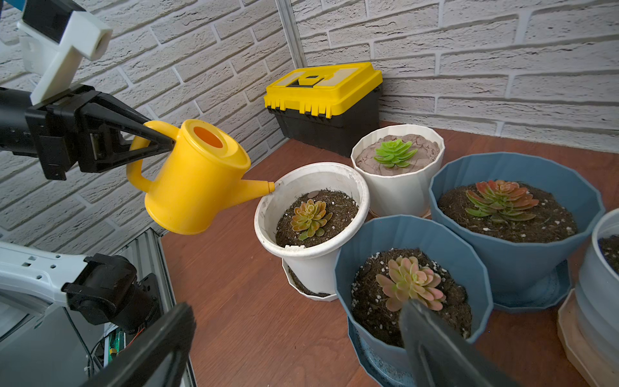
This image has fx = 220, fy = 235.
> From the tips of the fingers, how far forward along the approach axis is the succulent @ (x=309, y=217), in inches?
8.4
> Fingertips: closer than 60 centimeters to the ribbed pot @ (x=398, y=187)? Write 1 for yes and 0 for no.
1
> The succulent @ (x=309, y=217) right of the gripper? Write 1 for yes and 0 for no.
1
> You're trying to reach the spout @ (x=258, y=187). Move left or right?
left
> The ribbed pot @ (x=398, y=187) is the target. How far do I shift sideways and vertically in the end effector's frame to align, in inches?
right 5.9, down 2.2
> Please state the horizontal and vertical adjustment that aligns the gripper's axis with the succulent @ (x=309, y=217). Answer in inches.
right 0.5, down 3.6
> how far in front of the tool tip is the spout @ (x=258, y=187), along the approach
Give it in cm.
24.2
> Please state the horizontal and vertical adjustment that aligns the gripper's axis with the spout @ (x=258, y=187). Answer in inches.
left 2.6, down 2.4
